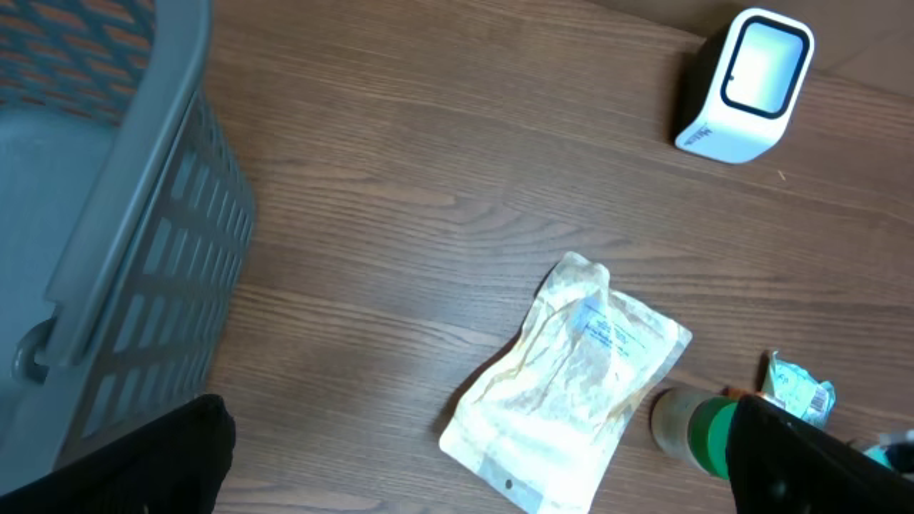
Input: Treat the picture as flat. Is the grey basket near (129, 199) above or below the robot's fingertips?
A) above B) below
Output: A) above
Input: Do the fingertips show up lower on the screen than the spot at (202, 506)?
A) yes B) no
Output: B) no
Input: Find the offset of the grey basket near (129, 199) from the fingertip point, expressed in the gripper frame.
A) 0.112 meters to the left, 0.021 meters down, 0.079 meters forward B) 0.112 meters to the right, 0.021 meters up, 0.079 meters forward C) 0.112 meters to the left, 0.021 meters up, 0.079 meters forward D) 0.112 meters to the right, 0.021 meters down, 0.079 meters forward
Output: C) 0.112 meters to the left, 0.021 meters up, 0.079 meters forward
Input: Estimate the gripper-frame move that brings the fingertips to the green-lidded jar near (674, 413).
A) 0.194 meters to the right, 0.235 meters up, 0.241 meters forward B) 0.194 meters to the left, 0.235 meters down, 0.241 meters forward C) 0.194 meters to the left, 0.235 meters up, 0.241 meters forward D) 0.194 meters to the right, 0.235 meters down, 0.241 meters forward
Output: D) 0.194 meters to the right, 0.235 meters down, 0.241 meters forward
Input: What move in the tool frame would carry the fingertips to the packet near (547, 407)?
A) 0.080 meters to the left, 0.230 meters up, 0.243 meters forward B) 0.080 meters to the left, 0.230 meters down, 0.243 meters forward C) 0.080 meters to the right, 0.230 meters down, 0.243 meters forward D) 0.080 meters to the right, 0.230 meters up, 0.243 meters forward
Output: C) 0.080 meters to the right, 0.230 meters down, 0.243 meters forward
